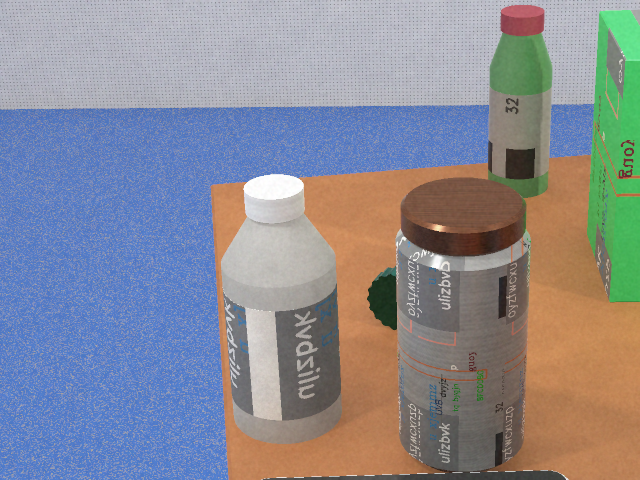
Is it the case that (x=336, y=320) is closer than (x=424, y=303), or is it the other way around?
(x=424, y=303)

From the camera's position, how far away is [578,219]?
0.910m

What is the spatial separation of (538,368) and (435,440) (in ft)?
0.392

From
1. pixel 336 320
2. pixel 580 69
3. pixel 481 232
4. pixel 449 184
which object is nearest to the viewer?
pixel 481 232

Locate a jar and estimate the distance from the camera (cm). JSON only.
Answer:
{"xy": [462, 323], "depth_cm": 61.3}

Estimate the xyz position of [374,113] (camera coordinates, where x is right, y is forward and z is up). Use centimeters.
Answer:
(13.8, 331.5, 32.0)

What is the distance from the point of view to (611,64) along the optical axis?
0.780 meters

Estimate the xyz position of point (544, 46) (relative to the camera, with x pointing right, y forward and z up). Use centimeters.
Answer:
(15.6, 90.9, 13.4)

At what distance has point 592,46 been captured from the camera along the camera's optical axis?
127.60 inches

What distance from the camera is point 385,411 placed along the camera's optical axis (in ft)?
2.336

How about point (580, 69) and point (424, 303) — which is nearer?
point (424, 303)

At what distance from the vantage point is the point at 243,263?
0.653 m

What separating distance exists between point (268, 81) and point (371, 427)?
2708 millimetres

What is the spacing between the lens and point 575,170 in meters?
0.984

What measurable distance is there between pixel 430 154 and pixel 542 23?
7.120 ft

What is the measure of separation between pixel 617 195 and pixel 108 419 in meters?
1.505

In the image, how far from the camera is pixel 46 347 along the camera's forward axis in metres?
2.360

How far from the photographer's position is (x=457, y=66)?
10.806ft
